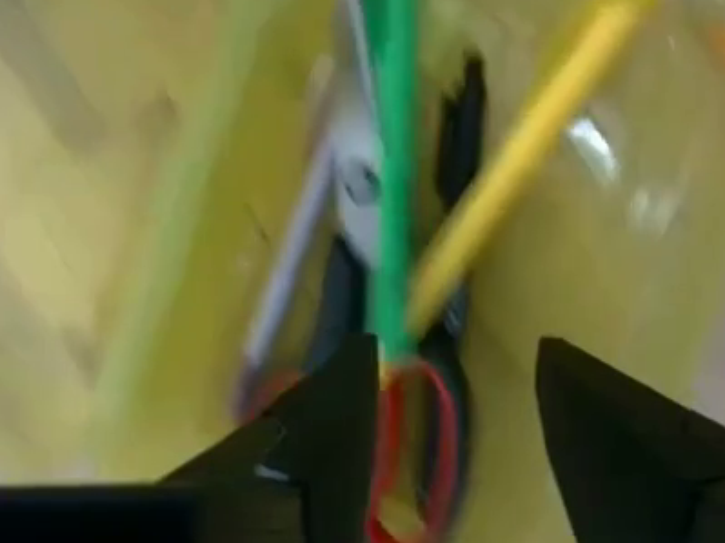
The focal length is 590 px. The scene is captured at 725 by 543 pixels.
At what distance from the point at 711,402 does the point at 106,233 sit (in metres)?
0.21

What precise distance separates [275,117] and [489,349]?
104mm

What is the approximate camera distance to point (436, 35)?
0.18m

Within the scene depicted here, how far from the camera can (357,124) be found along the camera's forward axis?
0.597 feet

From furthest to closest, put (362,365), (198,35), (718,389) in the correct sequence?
(198,35) > (718,389) > (362,365)

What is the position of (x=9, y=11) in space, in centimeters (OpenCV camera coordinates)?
(-12.7, -9.4, 21.8)

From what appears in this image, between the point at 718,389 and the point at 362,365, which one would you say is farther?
the point at 718,389

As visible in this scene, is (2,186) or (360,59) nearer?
(360,59)

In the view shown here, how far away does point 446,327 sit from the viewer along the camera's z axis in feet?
0.58

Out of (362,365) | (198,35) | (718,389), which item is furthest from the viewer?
(198,35)

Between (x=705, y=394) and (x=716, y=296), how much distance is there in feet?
0.10

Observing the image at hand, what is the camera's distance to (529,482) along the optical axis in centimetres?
19.0

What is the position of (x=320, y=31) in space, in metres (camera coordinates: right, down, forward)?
(-0.013, -0.078, 0.191)

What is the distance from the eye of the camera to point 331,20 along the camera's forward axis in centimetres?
19.0

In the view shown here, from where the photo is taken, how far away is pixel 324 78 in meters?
0.19

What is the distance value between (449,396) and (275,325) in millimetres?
62

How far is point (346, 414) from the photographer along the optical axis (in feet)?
0.25

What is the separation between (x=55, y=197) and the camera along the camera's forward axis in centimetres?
21.9

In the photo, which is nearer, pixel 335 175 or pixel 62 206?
pixel 335 175

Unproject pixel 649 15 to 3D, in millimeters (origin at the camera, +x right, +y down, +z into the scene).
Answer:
(87, -77, 169)

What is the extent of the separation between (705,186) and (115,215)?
19.7 cm

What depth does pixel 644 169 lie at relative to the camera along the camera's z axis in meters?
0.17

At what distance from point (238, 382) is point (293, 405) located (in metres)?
0.13
